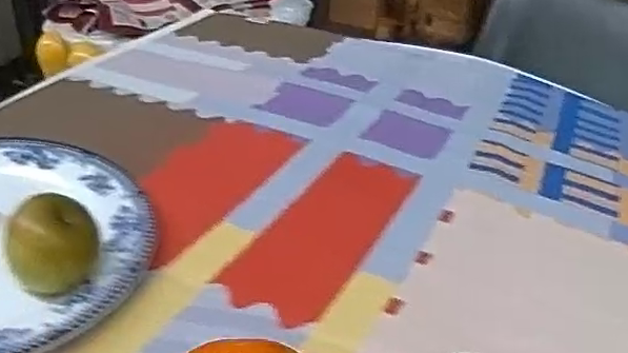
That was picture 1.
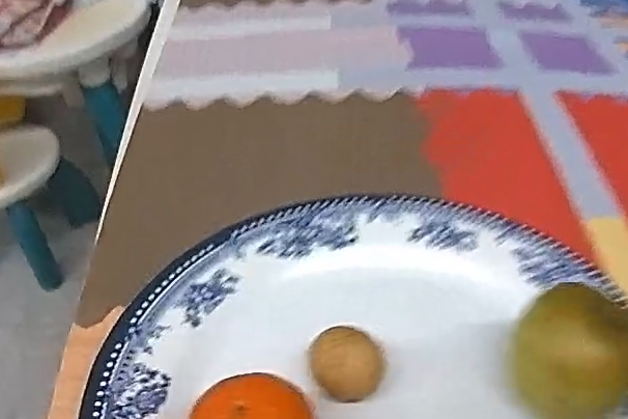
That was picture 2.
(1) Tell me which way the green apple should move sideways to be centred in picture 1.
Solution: Right.
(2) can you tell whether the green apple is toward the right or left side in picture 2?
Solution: Right.
